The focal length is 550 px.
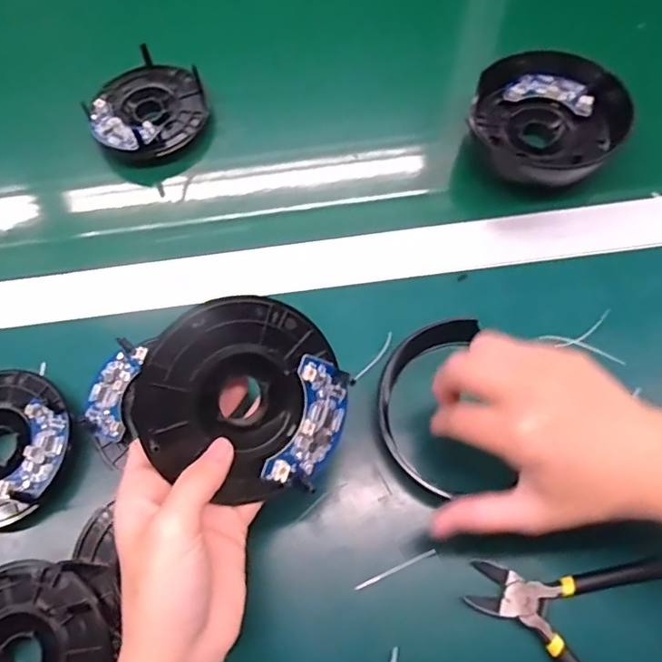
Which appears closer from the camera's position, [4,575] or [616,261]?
[4,575]

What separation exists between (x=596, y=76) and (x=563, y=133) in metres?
0.044

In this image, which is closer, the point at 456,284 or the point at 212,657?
the point at 212,657

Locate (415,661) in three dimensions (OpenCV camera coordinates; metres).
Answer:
(0.047, 0.185, 0.301)

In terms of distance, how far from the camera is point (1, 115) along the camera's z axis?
1.001 m

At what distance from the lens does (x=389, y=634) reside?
0.307m

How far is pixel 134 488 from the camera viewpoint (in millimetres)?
248

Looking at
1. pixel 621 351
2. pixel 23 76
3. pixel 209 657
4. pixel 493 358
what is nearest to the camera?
pixel 209 657

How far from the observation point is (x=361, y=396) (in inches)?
14.37

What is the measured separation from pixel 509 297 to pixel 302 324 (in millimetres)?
184

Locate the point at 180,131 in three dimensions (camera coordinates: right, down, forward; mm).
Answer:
(-127, -166, 460)

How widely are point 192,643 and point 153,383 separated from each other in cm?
11.3

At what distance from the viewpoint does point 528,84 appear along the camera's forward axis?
46.1cm

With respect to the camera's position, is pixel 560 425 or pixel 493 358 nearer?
pixel 560 425

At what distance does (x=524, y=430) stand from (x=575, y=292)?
0.183 m

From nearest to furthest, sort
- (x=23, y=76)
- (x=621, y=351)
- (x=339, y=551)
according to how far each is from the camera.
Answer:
1. (x=339, y=551)
2. (x=621, y=351)
3. (x=23, y=76)

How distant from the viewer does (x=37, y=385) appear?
0.357m

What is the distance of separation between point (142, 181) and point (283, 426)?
0.304 m

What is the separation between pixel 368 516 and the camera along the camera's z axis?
33.5cm

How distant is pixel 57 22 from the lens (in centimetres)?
94.5

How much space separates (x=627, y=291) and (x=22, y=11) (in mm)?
1009

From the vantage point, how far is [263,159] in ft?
3.816

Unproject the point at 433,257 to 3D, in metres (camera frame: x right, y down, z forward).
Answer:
(0.077, -0.055, 0.430)
